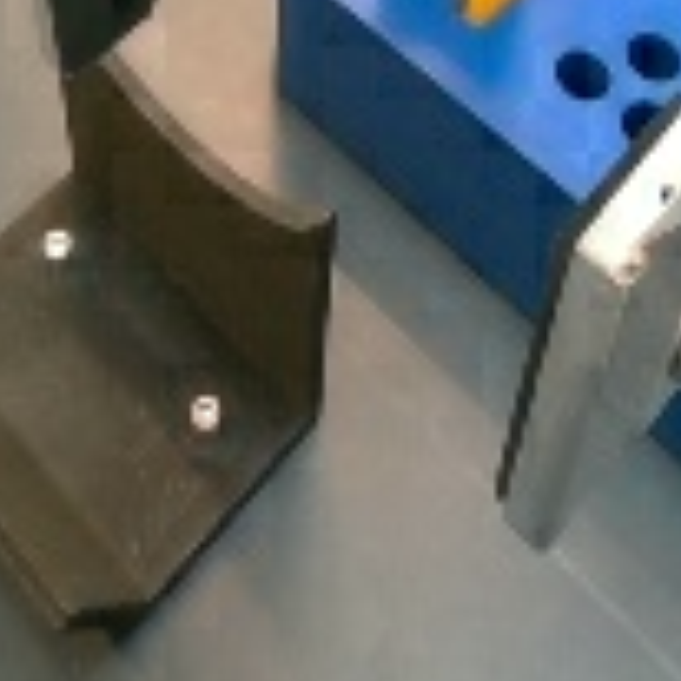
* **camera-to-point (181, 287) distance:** 13.9 in
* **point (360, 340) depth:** 14.2 in
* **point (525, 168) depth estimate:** 13.4 in
